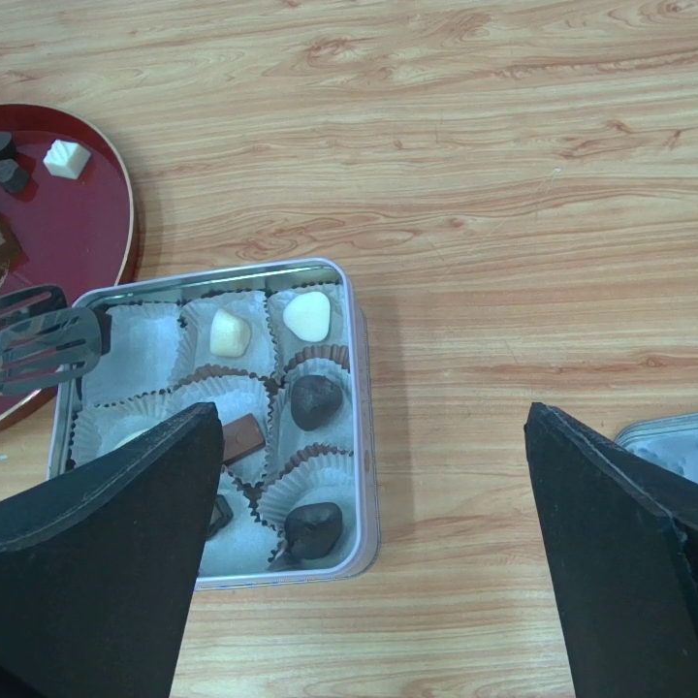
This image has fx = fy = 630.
right or left: which way should the chocolate near column 312, row 400 be moved, in this photo, to come into line with the gripper? Answer: Right.
With a forward move of 10 inches, do the fingertips end up beyond where they'd be level with the chocolate near column 312, row 400? (Y/N) Answer: Y.
